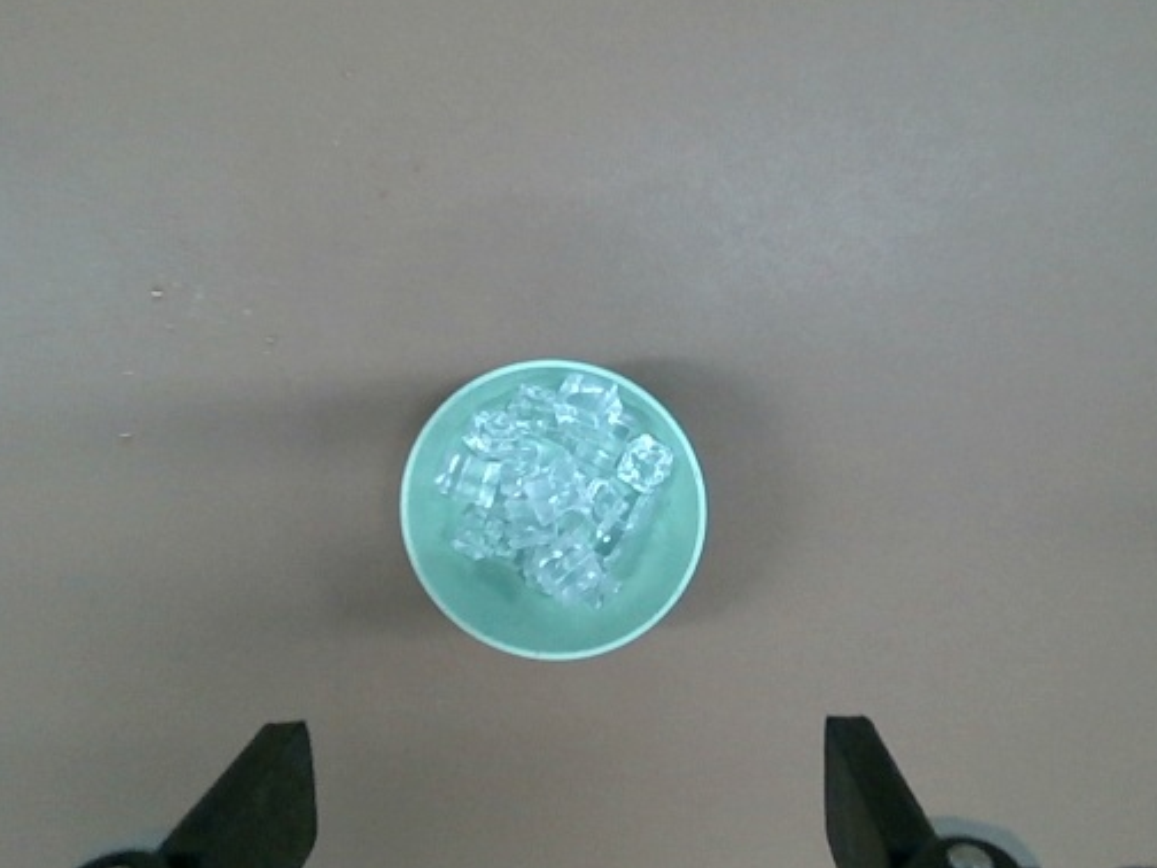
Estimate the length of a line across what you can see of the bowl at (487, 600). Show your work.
Actual size ≈ 13.5 cm
Edges: (400, 510), (705, 510)
Size in the image = 705 - 400 = 305 px
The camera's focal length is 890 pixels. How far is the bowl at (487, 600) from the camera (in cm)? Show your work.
Depth = focal length * actual size / size in the image = 890 * 13.5 / 305 = 39.4 cm
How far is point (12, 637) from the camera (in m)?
0.464
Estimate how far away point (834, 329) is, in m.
0.429
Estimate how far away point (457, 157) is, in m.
0.424
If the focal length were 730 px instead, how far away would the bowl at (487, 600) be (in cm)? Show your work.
Depth = focal length * actual size / size in the image = 730 * 13.5 / 305 = 32.3 cm
